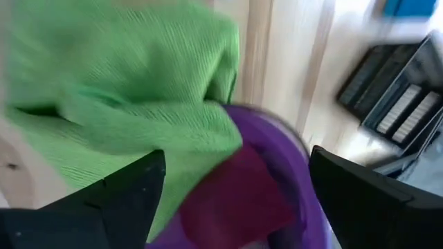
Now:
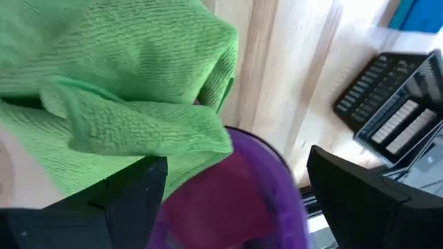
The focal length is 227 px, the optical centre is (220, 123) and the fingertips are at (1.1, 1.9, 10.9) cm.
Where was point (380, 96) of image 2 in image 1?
[379, 86]
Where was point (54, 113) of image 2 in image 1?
[72, 120]
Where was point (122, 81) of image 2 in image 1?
[133, 84]
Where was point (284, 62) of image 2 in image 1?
[284, 64]
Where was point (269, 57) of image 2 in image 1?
[269, 58]
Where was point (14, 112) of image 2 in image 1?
[35, 122]
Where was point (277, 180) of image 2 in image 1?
[293, 171]
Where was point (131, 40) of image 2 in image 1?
[139, 45]
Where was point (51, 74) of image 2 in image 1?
[68, 84]
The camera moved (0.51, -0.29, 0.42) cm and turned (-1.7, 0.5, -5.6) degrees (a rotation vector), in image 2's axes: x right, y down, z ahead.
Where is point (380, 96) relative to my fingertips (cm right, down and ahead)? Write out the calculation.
Match in image 1: (379, 86)
Lens distortion: small
With the camera's turn undone = (379, 86) rotated by (1.7, -0.5, 5.6) degrees = (380, 95)
Shift in y = 95 − 96 = -1 px, too small to triangulate
Depth ≈ 23.6 cm
Right of the camera ≈ 16.9 cm
Down from the camera ≈ -2.9 cm
From the fingertips = (right, down, depth) − fingertips = (16.9, -2.9, 23.6) − (1.1, 1.9, 10.9) = (15.8, -4.8, 12.7) cm
Would closing now pinch that exact spot? no
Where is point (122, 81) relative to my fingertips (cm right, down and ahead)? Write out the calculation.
Match in image 1: (133, 84)
Lens distortion: small
With the camera's turn undone = (133, 84) rotated by (1.7, -0.5, 5.6) degrees = (135, 68)
Shift in x = 135 − 122 = 13 px
Pixels from centre = 135 − 220 = -85 px
Depth = (focal length × move right − pixels from centre × move ahead) ÷ shift = (227 × 0.51 − (-85) × 0.42) ÷ 13 = (115.77 − (-35.7)) ÷ 13 = 151.47 ÷ 13 = 11.7 cm
Right of the camera = (x − centre x) × depth ÷ focal length = (122 − 220) × 11.7 ÷ 227 = -5.1 cm
Down from the camera = (y − centre y) × depth ÷ focal length = (81 − 123) × 11.7 ÷ 227 = -2.2 cm
From the fingertips = (right, down, depth) − fingertips = (-5.1, -2.2, 11.7) − (1.1, 1.9, 10.9) = (-6.2, -4.1, 0.8) cm
Would closing now pinch that exact spot? no
